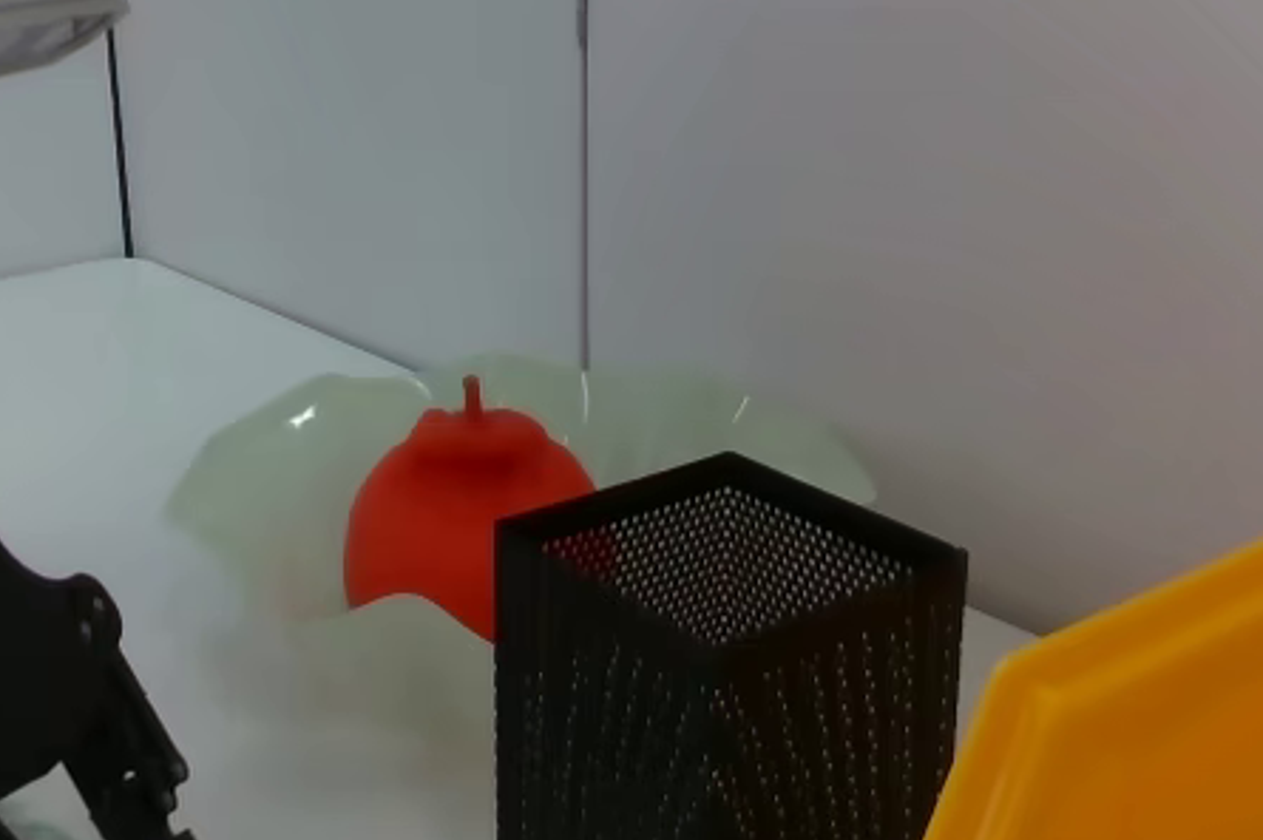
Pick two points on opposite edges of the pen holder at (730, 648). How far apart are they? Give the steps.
Actual span ≈ 9.6 cm
Opposite edges: (498, 710), (955, 710)
Span in pixels = 955 - 498 = 457 px
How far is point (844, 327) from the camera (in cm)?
59.8
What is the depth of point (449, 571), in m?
0.519
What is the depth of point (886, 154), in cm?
56.9
